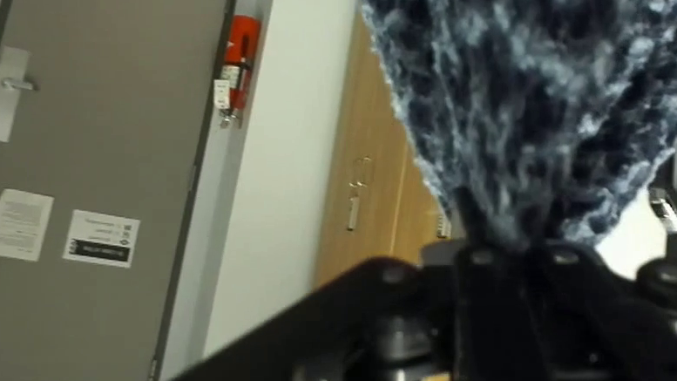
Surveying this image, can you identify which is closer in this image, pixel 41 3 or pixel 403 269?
pixel 403 269

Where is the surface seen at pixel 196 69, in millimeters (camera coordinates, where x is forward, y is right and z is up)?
(3106, -689, 591)

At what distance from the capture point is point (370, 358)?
12.5 centimetres

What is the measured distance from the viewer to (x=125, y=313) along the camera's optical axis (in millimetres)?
2970

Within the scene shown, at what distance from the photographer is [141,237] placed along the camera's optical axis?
3003mm

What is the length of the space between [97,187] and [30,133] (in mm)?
364

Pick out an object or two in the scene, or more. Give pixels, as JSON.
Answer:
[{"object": "cloth", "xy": [571, 7]}]

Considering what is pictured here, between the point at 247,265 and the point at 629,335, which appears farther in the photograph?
the point at 247,265

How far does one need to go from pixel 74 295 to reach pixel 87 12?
4.220 ft

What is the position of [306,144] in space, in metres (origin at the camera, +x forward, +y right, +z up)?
(2.871, -0.143, 0.209)

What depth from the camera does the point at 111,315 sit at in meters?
2.952

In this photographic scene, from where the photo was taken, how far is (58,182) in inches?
114.11

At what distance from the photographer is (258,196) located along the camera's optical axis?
2.792 meters

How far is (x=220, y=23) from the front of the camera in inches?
123.93

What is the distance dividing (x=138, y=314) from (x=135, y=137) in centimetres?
80.9

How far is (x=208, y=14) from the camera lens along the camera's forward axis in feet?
10.279

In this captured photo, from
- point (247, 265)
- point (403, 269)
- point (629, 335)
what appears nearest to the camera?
point (629, 335)

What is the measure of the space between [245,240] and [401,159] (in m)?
0.914
